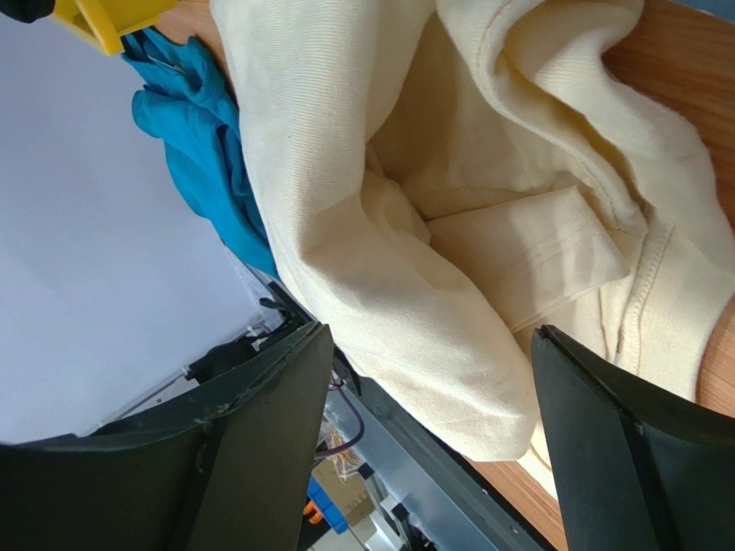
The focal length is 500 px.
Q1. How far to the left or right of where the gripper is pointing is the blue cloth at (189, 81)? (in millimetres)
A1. Best guess: 193 mm to the left.

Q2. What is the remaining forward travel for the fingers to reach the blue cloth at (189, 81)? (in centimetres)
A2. 28.6 cm or so.

